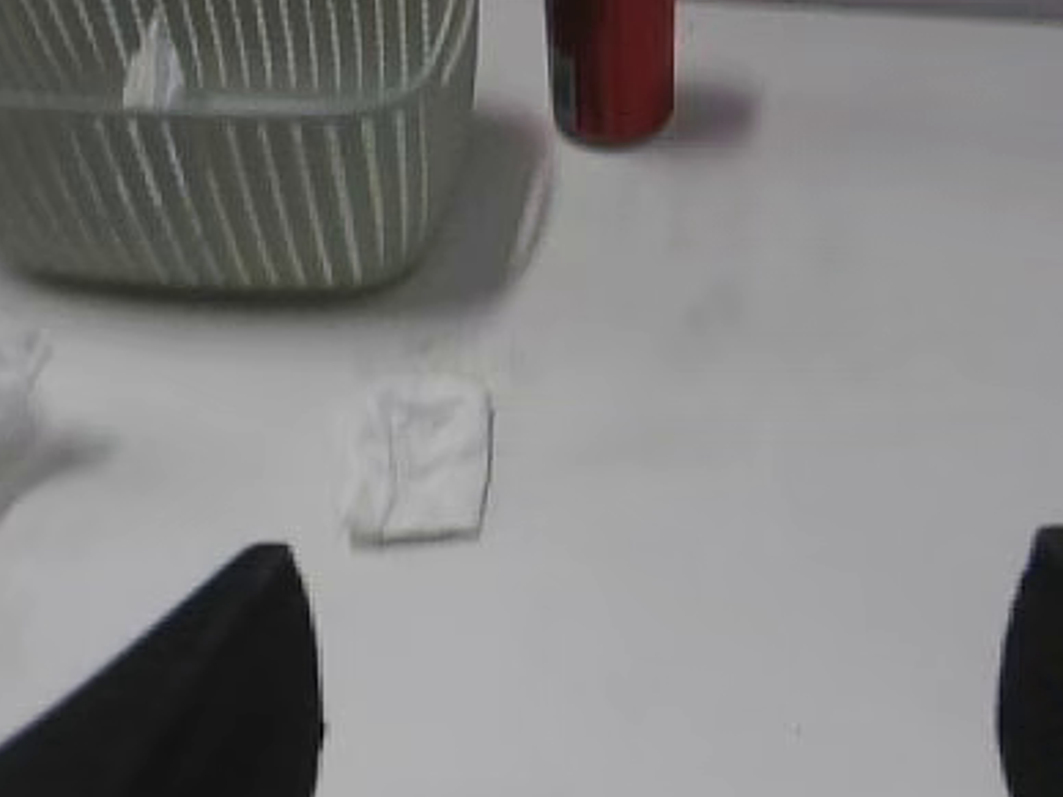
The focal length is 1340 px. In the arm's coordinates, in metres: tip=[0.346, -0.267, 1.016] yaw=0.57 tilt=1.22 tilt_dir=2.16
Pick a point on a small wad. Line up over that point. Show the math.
Small wad: at (415, 461)
Where the gripper would land: below the picture
Offset right in the picture: about -0.093 m
Offset up in the picture: about 0.238 m
Picture right, in the arm's axes = (cos(yaw), sin(yaw)) = (cos(0.57), sin(0.57)) = (0.842, 0.540)
Picture up, in the arm's axes = (-sin(yaw), cos(yaw)) = (-0.540, 0.842)
Move = offset right * picture right + offset up * picture up = -0.093 * (0.842, 0.540) + 0.238 * (-0.540, 0.842) = (-0.207, 0.150) m
Target = tip + move = (0.346, -0.267) + (-0.207, 0.150) = (0.139, -0.117) m
Length of the move = sqrt((-0.207)^2 + 0.150^2) = 0.256 m
Already lined up (within 0.02 m)? 0.256 >= 0.02, so no
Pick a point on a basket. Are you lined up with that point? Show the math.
Basket: at (212, 173)
Where the gripper would land: below the picture
Offset right in the picture: about -0.159 m
Offset up in the picture: about 0.313 m
Picture right, in the arm's axes = (cos(yaw), sin(yaw)) = (cos(0.57), sin(0.57)) = (0.842, 0.540)
Picture up, in the arm's axes = (-sin(yaw), cos(yaw)) = (-0.540, 0.842)
Move = offset right * picture right + offset up * picture up = -0.159 * (0.842, 0.540) + 0.313 * (-0.540, 0.842) = (-0.303, 0.178) m
Target = tip + move = (0.346, -0.267) + (-0.303, 0.178) = (0.043, -0.089) m
Length of the move = sqrt((-0.303)^2 + 0.178^2) = 0.351 m
Lined up (within 0.02 m)? 0.351 >= 0.02, so no
